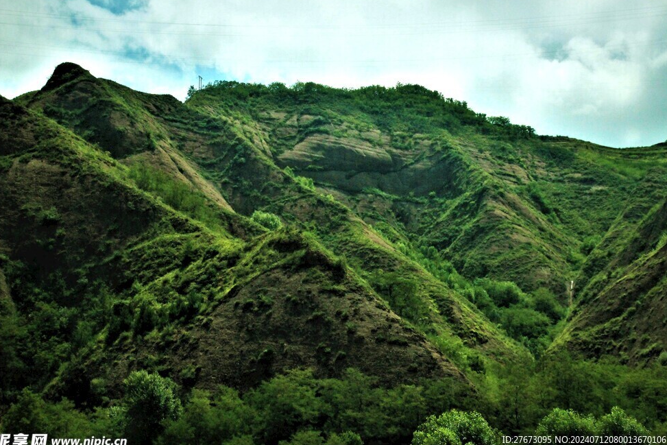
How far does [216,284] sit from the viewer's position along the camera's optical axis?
73.8m

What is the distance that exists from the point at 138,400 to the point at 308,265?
21816 mm

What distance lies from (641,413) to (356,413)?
22.0 meters

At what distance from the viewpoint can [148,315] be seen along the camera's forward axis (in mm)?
70340

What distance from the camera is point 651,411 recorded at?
5594 centimetres

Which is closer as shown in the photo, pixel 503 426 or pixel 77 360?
pixel 503 426

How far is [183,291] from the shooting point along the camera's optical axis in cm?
7416

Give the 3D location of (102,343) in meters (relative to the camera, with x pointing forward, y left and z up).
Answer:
(69.52, 22.11, -11.56)

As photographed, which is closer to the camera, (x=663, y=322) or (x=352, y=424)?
(x=352, y=424)

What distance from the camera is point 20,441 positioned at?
5463 cm

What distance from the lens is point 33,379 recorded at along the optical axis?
69.3 meters

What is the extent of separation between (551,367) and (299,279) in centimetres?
2456

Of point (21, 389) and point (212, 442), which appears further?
point (21, 389)

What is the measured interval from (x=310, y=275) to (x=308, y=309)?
154 inches

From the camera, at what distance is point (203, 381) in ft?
208

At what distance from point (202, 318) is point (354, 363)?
15.6 m

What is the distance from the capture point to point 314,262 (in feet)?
236

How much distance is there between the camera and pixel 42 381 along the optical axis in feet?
227

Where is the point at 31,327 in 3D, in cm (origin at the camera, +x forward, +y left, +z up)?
(7395, 3078, -1069)

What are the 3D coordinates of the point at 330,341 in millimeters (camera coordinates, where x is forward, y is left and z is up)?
(65593, 310, -10778)

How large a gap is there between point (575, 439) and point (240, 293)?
111ft
